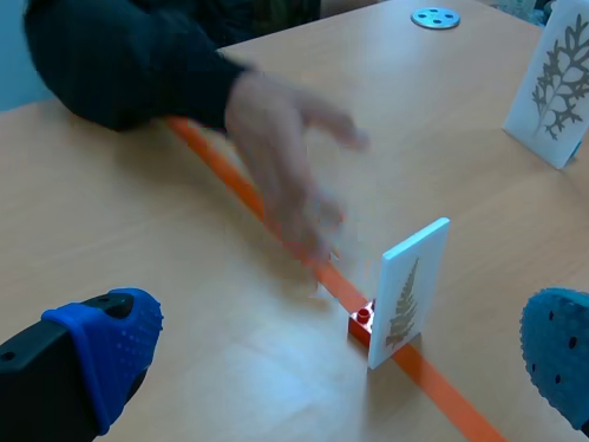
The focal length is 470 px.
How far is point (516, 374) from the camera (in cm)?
33.8
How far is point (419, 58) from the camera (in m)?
0.65
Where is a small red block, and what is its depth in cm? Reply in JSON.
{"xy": [360, 323], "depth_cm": 34.2}
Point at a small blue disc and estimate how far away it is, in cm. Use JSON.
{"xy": [433, 17], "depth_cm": 73.4}
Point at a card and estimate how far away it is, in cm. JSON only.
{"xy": [410, 297], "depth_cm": 30.8}
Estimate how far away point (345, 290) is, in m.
0.38
